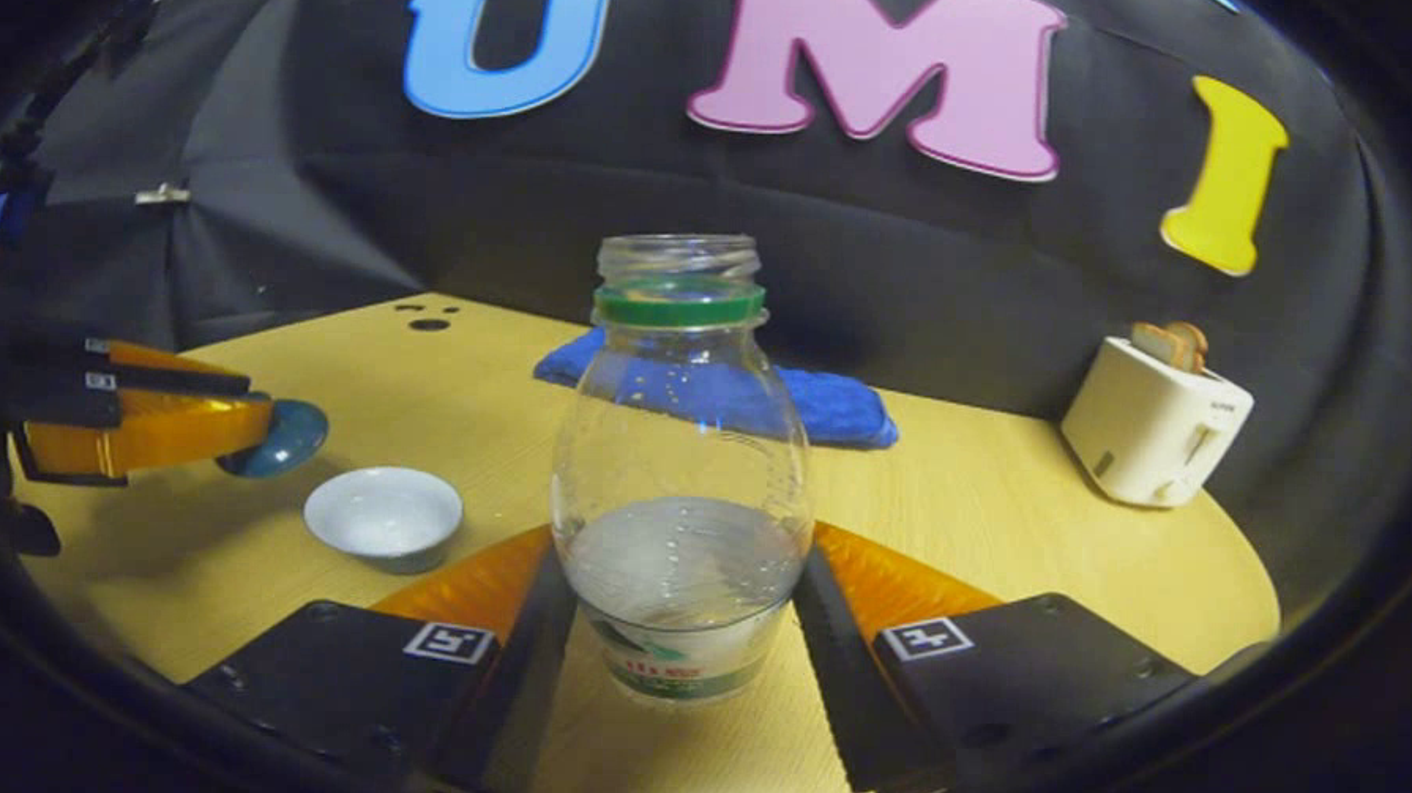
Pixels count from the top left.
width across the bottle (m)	0.054
